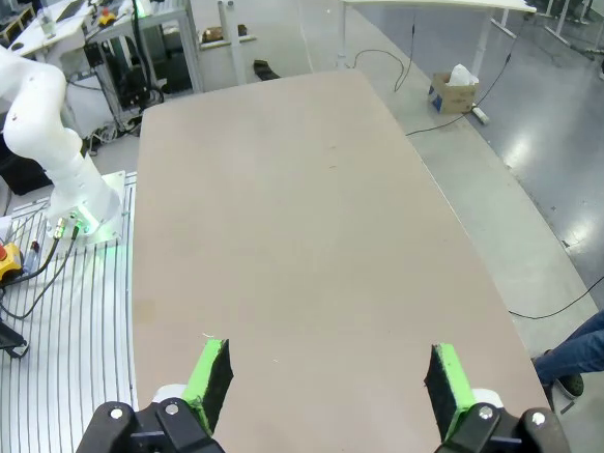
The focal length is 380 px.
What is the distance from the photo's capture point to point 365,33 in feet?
10.222

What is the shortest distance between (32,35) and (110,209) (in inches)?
75.42

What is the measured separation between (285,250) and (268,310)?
0.372ft

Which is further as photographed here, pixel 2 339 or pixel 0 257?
pixel 0 257

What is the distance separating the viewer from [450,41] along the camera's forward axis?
3.007 metres

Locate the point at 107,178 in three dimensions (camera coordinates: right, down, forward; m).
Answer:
(-0.554, -0.139, 0.958)

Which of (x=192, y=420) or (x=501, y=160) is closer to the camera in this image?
(x=192, y=420)

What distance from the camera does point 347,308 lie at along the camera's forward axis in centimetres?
56.5

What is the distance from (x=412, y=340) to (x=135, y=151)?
2108 millimetres

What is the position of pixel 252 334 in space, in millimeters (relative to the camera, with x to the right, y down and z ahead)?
(-76, 163, 544)

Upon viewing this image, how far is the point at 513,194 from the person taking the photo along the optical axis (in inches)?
74.59

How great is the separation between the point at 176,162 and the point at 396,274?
1.695ft

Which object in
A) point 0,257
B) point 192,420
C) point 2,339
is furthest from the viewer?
point 0,257

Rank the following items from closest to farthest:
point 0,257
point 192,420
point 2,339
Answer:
point 192,420, point 2,339, point 0,257

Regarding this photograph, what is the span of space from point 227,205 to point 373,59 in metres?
2.578

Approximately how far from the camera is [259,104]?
895 millimetres

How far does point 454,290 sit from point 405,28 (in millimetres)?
3388

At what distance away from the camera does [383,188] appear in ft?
2.330

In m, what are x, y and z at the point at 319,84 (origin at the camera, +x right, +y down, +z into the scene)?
(0.046, -0.376, 0.939)

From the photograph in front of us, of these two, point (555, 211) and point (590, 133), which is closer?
point (555, 211)

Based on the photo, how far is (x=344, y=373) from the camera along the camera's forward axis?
1.649 ft

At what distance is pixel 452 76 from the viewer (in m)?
2.191

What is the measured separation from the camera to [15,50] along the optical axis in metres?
1.629
